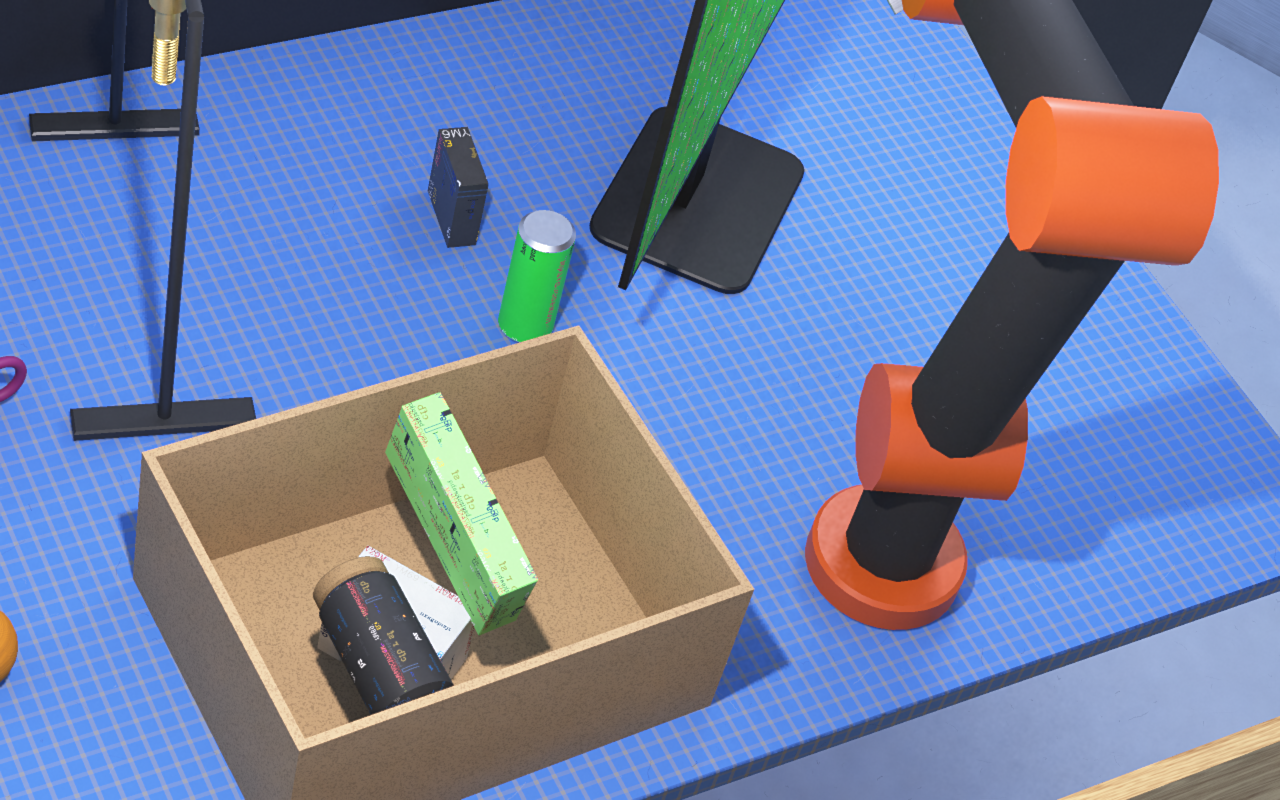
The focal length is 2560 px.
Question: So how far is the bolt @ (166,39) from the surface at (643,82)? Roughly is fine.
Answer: 0.8 meters

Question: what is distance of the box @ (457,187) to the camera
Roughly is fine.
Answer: 2.4 meters

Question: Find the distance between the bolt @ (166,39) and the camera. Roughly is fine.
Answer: 2.0 meters

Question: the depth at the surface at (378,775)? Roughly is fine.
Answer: 2.0 meters

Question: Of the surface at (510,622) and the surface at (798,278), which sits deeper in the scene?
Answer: The surface at (798,278)

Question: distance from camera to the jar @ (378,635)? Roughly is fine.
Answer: 2.0 meters

